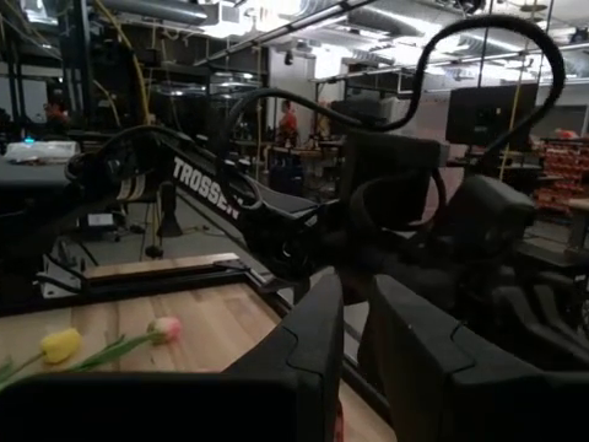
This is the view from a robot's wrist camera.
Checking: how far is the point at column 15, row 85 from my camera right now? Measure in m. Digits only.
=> 4.54
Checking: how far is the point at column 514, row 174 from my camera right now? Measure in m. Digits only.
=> 2.67
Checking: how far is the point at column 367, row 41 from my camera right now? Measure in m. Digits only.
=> 5.47
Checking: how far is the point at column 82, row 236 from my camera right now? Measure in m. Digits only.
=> 3.50
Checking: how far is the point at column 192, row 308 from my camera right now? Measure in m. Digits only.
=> 0.67
